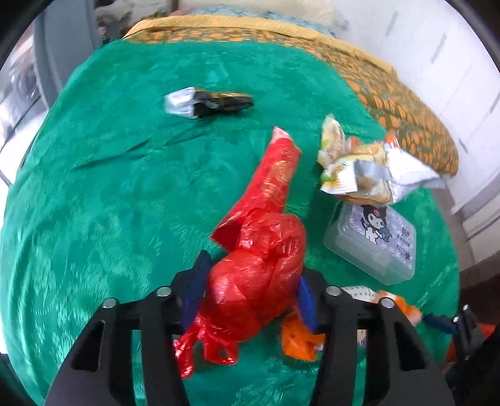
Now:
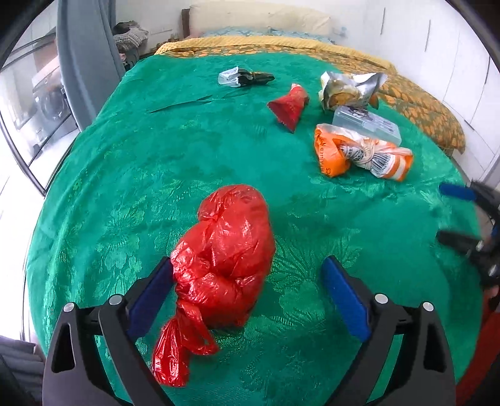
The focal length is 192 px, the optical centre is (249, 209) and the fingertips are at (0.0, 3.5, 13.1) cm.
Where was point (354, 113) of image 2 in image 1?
[369, 225]
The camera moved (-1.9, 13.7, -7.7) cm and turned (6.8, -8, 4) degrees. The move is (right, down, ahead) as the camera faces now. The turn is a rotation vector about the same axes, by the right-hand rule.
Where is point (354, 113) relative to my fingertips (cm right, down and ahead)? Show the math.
Same point in image 1: (369, 225)
Lens distortion: too large to triangulate
Depth by eye ≈ 18.7 cm
Right of the camera ≈ 12.8 cm
Down from the camera ≈ -11.8 cm
From the fingertips = (right, down, depth) − fingertips = (12.8, -11.8, 18.7) − (0.0, 3.5, 13.1) = (12.8, -15.3, 5.6) cm
Between the fingers? no
